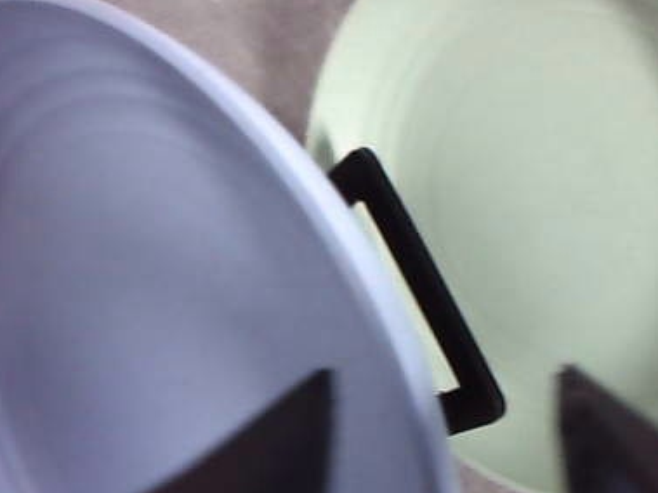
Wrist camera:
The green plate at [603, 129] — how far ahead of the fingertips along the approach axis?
Approx. 16.0 cm.

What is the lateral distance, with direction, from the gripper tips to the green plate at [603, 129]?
Should be 5.3 cm to the right.

